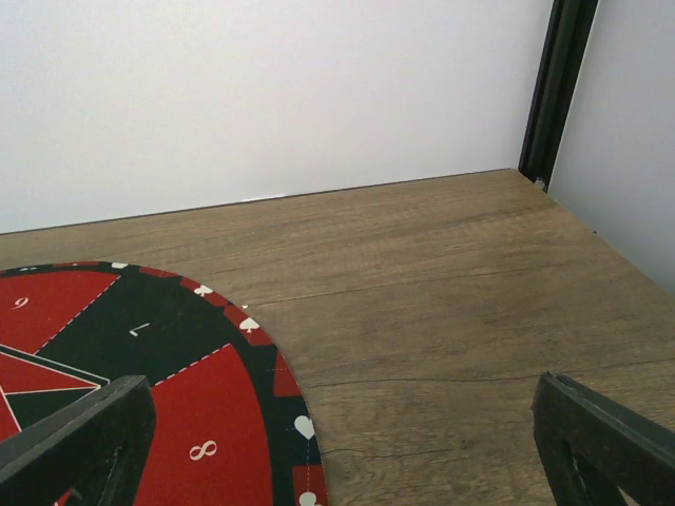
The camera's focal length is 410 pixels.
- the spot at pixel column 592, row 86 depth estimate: 40 cm
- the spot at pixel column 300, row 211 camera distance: 42 cm
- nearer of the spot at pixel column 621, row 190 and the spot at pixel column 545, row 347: the spot at pixel column 545, row 347
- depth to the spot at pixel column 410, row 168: 49 cm
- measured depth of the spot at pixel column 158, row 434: 22 cm
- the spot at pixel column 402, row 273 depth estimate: 33 cm
